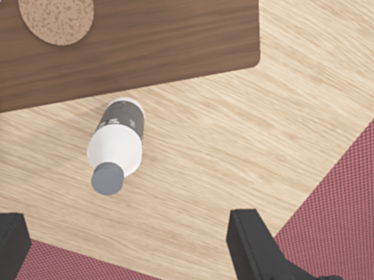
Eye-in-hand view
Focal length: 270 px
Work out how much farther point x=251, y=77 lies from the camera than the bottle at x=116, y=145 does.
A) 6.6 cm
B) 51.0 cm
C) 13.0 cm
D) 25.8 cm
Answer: C
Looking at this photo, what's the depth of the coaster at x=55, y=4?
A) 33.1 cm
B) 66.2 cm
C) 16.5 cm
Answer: A
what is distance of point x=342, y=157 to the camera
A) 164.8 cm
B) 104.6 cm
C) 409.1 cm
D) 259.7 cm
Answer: A
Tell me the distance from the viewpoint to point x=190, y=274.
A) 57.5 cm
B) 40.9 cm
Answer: A
